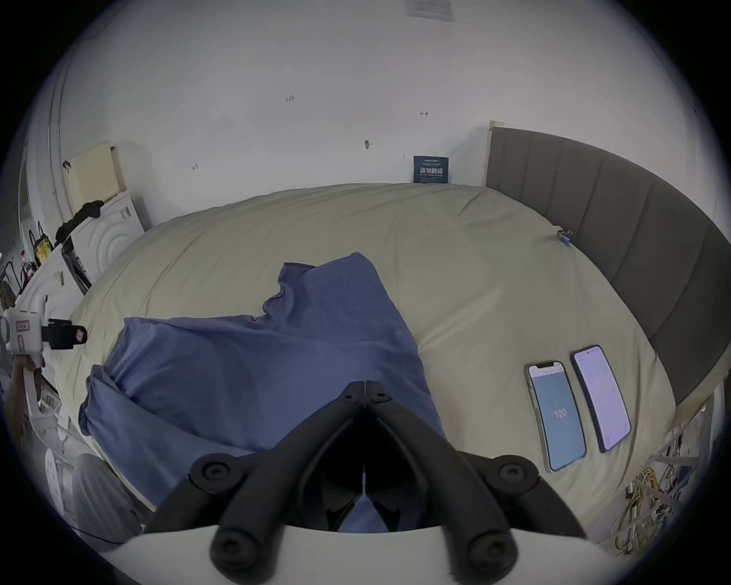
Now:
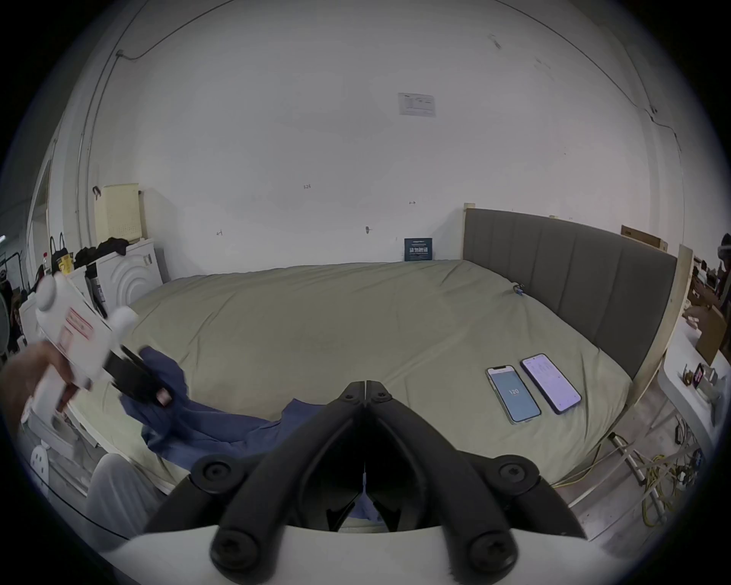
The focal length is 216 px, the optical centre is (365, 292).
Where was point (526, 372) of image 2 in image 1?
[578, 376]
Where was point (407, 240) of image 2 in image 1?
[417, 158]
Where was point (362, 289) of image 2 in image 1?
[351, 215]
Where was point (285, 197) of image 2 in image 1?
[264, 113]
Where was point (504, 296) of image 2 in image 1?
[545, 243]
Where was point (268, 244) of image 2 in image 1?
[248, 170]
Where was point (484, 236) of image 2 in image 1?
[516, 161]
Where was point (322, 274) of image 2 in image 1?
[306, 198]
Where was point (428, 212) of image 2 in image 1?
[444, 127]
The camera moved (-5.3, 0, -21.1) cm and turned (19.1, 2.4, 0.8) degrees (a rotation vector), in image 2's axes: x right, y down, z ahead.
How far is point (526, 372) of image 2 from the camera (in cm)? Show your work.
Same point in image 1: (578, 376)
Lens distortion: too large to triangulate
Depth by eye ≈ 36.9 cm
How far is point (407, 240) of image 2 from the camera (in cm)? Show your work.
Same point in image 1: (417, 158)
Lens distortion: too large to triangulate
Depth by eye ≈ 129.0 cm
